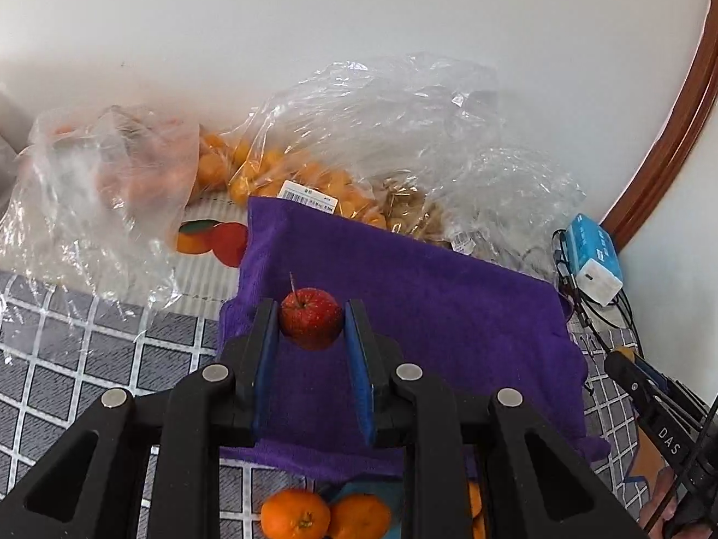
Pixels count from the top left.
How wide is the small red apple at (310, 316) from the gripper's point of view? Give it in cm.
About 2.4 centimeters

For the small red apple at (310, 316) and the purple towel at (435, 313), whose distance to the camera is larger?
The purple towel

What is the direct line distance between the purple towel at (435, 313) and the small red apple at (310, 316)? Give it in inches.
About 8.8 inches

